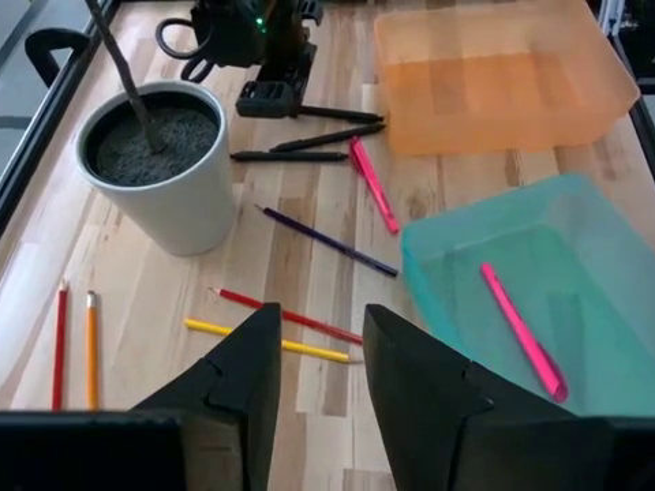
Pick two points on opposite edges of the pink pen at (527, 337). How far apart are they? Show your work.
True span ≈ 13.7 cm
Edges: (484, 263), (564, 400)
Apparent span = √((564 − 484)² + (400 − 263)²) = 159 px
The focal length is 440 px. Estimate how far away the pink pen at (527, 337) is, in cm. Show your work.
Distance from the camera = focal length × true span / apparent span = 440 × 13.7 / 159 = 37.9 cm
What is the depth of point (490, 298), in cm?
42.3
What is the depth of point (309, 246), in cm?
47.1
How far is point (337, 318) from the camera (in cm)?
42.8
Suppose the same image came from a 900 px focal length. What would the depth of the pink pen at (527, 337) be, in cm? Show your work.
Distance from the camera = focal length × true span / apparent span = 900 × 13.7 / 159 = 77.5 cm
